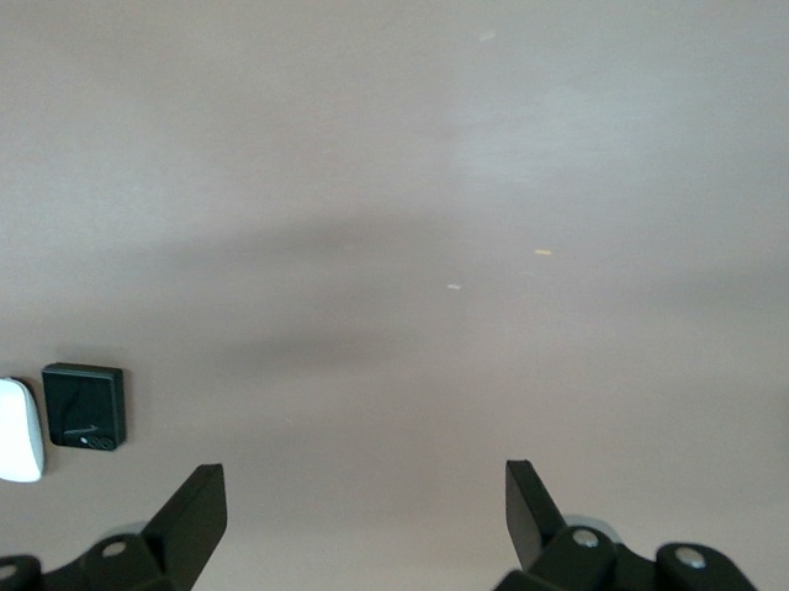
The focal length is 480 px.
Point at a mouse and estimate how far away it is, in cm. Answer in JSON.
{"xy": [20, 429], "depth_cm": 48.5}
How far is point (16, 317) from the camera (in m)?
0.470
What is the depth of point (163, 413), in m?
0.483
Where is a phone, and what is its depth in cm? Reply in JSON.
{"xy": [84, 405], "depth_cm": 47.4}
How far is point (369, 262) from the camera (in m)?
0.428
